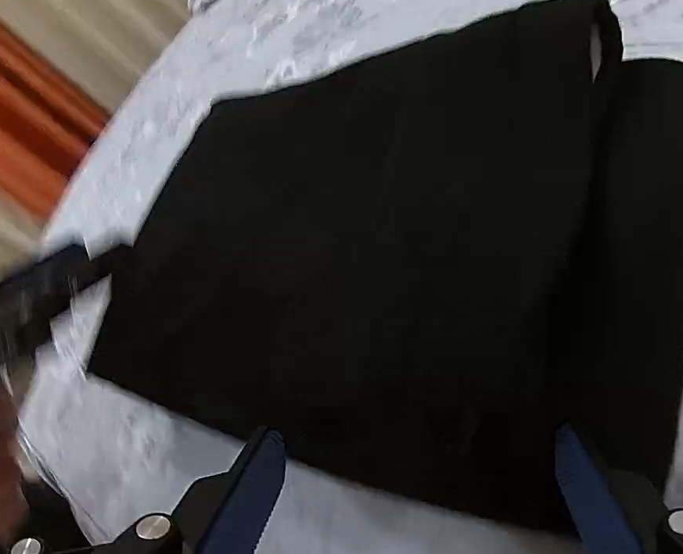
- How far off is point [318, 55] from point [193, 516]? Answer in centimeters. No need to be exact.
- Just about 40 centimeters.
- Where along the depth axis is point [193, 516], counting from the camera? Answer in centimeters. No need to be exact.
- Around 8 centimeters.
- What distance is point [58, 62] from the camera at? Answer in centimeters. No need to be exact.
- Looks like 131 centimeters.
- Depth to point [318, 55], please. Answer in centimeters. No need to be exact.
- The depth is 40 centimeters.
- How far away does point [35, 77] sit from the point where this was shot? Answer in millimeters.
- 1218 millimeters.
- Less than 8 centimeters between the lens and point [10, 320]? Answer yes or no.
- No
